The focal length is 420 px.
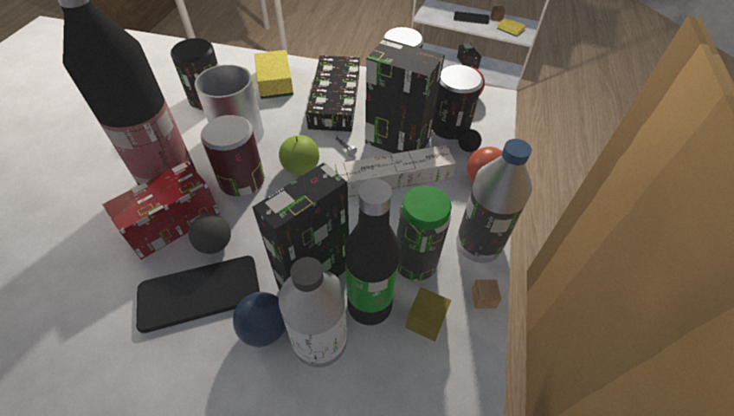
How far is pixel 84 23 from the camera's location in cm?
45.6

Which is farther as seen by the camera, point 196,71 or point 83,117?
point 83,117

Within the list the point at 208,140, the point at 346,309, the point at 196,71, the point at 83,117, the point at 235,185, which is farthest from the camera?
the point at 83,117

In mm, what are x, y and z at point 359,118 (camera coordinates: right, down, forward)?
(-14, -170, 792)

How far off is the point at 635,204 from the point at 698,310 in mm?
256

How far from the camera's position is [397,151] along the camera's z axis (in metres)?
0.72

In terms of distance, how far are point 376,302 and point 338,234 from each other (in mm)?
93

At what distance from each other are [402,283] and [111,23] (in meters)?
0.47

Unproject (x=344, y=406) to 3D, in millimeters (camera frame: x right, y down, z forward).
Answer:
(-25, 228, 479)

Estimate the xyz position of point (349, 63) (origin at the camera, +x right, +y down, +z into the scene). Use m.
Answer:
(-0.035, -0.288, 0.836)

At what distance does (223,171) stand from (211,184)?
0.08 metres

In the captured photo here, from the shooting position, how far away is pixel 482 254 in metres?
0.58

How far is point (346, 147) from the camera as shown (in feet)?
2.38

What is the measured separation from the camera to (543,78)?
199.7 centimetres

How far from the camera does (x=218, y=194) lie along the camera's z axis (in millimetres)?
671

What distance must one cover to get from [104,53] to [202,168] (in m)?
0.26

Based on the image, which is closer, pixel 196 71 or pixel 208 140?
pixel 208 140

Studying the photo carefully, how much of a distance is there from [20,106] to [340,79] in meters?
0.61

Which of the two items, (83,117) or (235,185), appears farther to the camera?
(83,117)

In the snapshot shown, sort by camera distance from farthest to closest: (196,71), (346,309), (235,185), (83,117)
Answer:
(83,117)
(196,71)
(235,185)
(346,309)

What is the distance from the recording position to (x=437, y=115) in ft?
2.40

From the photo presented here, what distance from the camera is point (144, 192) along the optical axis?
0.58 metres

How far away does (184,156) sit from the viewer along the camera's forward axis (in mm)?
634
